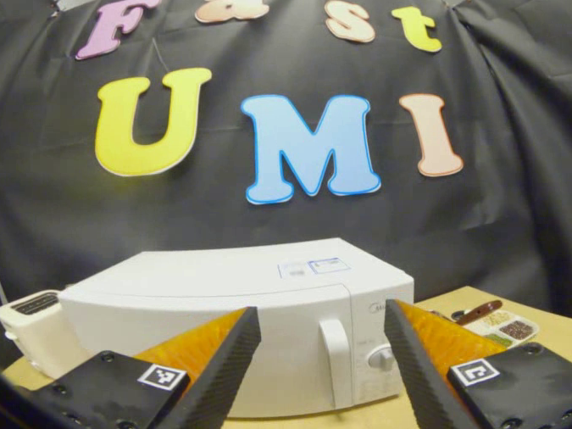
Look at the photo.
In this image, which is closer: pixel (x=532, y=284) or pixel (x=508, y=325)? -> pixel (x=508, y=325)
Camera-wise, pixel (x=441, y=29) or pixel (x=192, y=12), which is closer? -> pixel (x=192, y=12)
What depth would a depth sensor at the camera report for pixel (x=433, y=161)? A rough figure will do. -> 710 mm
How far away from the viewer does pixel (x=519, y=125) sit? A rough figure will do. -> 685 mm
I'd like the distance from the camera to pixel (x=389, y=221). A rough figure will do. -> 684 mm
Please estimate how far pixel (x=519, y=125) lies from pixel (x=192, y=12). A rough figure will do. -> 1302 mm
